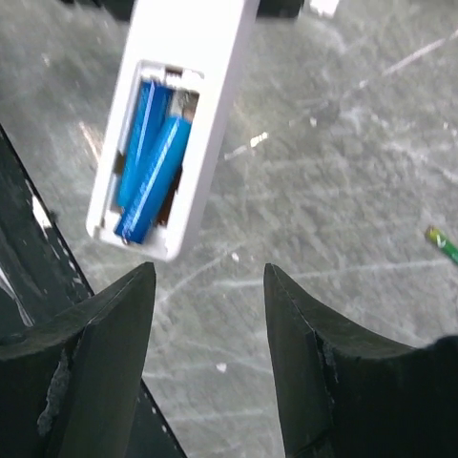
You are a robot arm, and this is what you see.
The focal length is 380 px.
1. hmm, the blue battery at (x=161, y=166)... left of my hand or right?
Left.
